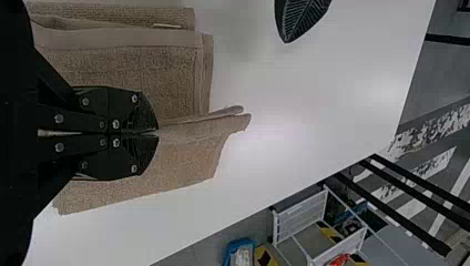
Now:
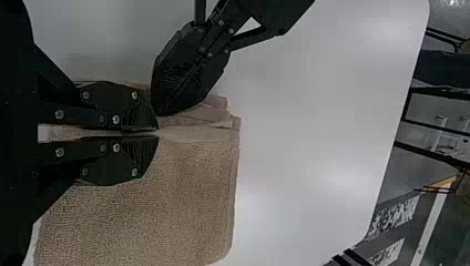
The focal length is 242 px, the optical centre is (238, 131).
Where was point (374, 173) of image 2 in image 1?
[399, 71]
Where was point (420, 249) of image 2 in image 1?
out of view
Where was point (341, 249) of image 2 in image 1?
[363, 156]
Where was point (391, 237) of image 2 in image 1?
[440, 147]
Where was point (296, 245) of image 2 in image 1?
[309, 154]
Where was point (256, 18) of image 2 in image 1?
out of view
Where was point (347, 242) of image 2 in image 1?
[369, 148]
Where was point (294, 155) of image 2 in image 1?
[290, 59]
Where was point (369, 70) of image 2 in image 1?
out of view
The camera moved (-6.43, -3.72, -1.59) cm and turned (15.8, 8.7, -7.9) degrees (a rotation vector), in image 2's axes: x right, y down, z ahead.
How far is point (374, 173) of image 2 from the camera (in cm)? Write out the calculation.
In image 1: (399, 71)
Lens distortion: small
With the camera's turn undone = (399, 71) rotated by (-15.8, -8.7, 7.9) degrees = (350, 159)
Shift in x = 350 - 374 = -24 px
Pixels from centre = 350 - 238 = 112 px
Depth = (focal length * move right - pixels from centre * move ahead) / shift = (242 * (-6.43) - 112 * (-1.59)) / (-24) = (-1556.06 - (-178.08)) / (-24) = -1377.98 / (-24) = 57.4 cm
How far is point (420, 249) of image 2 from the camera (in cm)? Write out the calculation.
In image 1: out of view, so can't triangulate
Estimated depth ~ 419.3 cm
